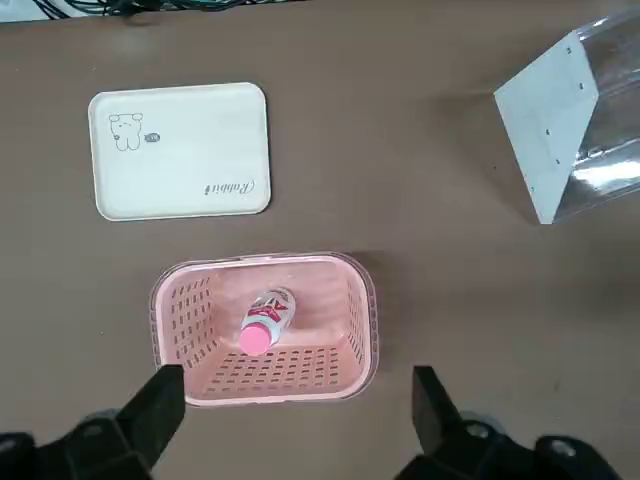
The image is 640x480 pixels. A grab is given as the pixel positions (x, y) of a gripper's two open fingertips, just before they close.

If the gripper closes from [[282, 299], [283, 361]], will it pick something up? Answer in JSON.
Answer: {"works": false, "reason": "slips"}

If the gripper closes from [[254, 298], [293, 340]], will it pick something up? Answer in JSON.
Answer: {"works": false, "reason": "slips"}

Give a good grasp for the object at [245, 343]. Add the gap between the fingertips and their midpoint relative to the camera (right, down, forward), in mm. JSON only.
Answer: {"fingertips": [[239, 310], [276, 354]], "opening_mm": 74, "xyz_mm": [-82, 112, 502]}

